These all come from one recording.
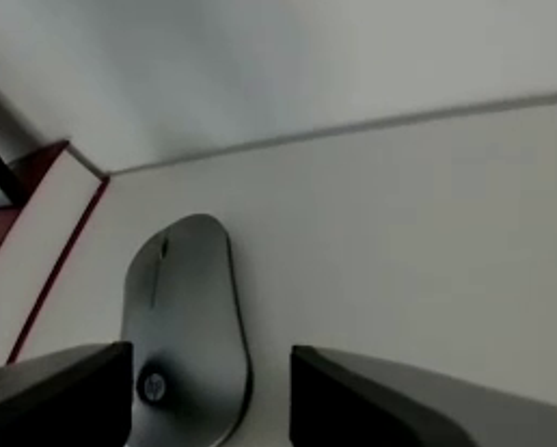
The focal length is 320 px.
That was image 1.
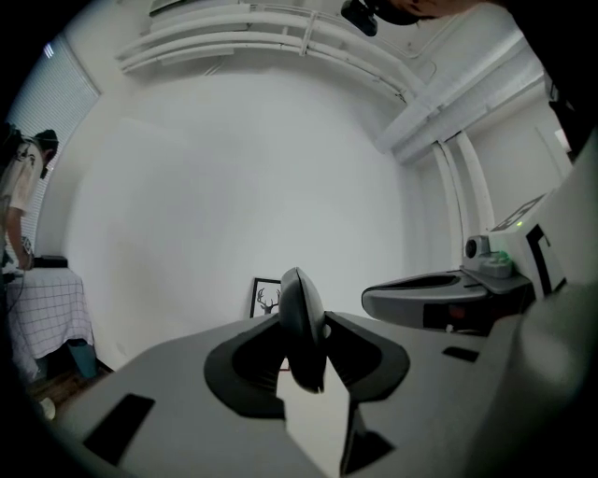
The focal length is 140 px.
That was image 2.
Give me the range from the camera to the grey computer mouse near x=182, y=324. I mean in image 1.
The range from the camera to the grey computer mouse near x=182, y=324 is 11.5 centimeters.
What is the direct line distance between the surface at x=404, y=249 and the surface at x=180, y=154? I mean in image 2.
The surface at x=404, y=249 and the surface at x=180, y=154 are 148.5 centimeters apart.
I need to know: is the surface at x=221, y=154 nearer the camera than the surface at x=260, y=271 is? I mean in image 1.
Nope.
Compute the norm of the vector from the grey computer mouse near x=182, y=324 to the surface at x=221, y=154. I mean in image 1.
The segment joining the grey computer mouse near x=182, y=324 and the surface at x=221, y=154 has a length of 11.3 centimeters.
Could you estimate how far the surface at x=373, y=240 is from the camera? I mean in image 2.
By my estimate, the surface at x=373, y=240 is 75.8 centimeters from the camera.
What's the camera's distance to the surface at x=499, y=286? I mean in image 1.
From the lens, the surface at x=499, y=286 is about 10.0 centimeters away.
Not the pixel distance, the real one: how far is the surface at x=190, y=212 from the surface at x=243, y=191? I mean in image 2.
The 3D distance between the surface at x=190, y=212 and the surface at x=243, y=191 comes to 28.0 centimeters.
